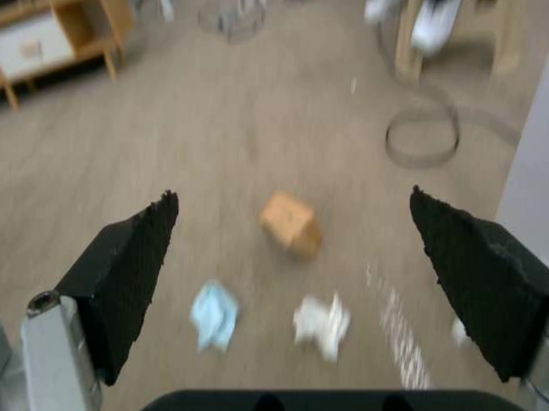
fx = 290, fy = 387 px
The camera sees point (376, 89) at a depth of one hundred six centimetres.
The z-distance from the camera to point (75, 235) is ninety-five centimetres.
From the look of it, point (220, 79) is one hundred forty-three centimetres from the camera.
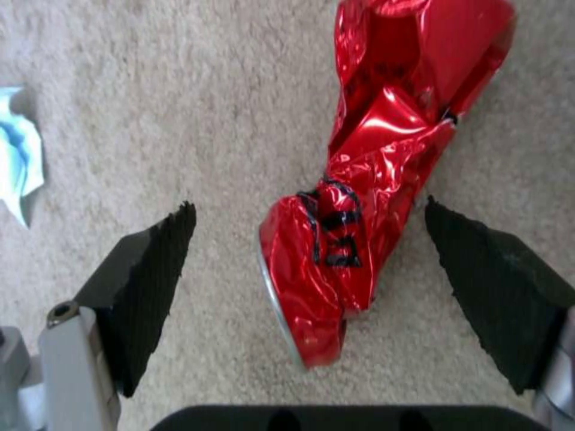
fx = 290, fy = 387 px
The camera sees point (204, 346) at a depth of nineteen centimetres.
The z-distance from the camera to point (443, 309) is twelve centimetres.
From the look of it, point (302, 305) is ten centimetres from the camera.
